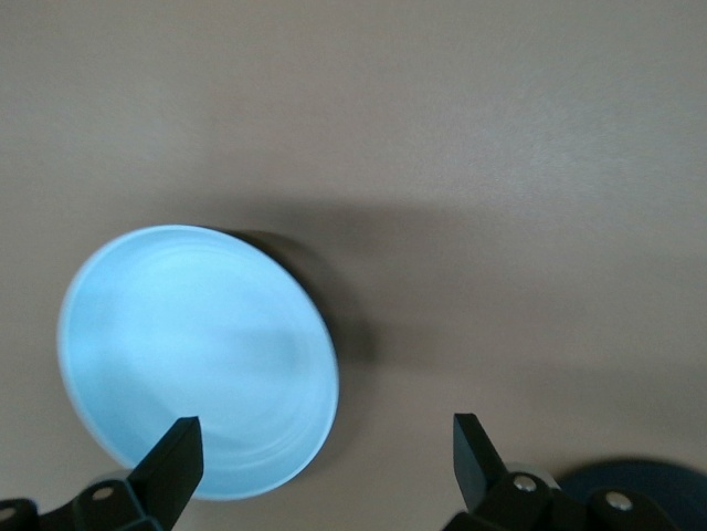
Depth to pixel (x=198, y=100), please. I need it in cm.
Answer:
28.3 cm
Distance to pixel (x=73, y=352) exceeds distance to pixel (x=626, y=149) by how much? I need it in cm.
Answer:
6.8 cm
Distance of pixel (x=162, y=284) from the lens? I need it in cm.
Answer:
30.6 cm
Find the depth of pixel (x=429, y=475). I need it in cm.
Answer:
29.6 cm
